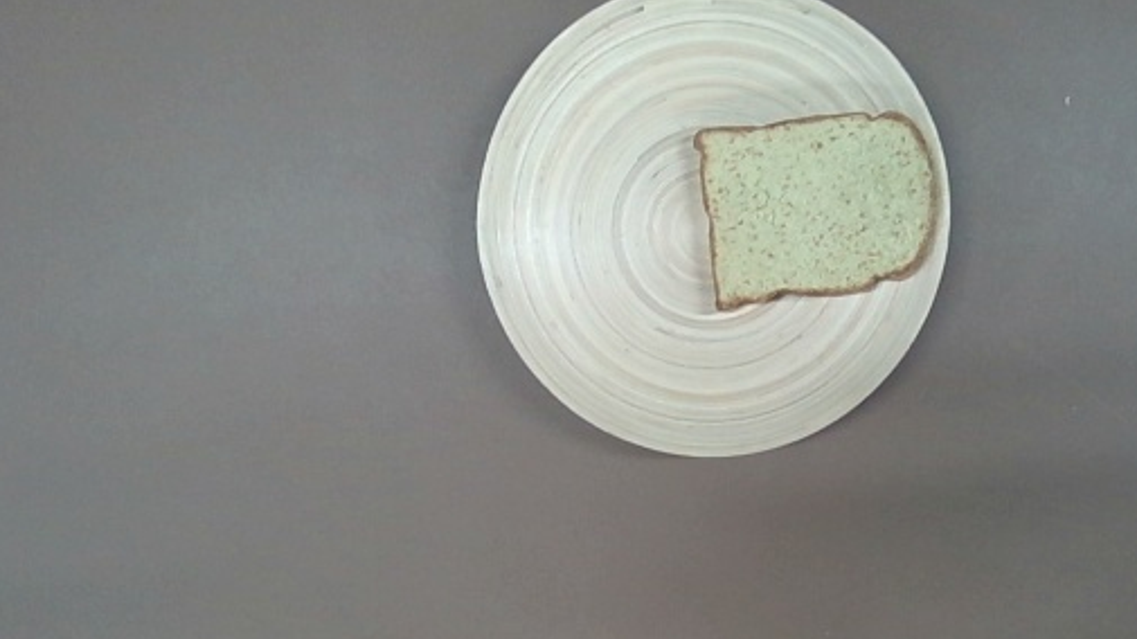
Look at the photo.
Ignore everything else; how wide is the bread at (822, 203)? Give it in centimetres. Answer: 14.3 centimeters
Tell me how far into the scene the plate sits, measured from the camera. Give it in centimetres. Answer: 58.9 centimeters
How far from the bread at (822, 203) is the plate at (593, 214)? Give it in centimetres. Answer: 15.2 centimeters
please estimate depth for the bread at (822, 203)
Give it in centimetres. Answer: 55.4 centimeters
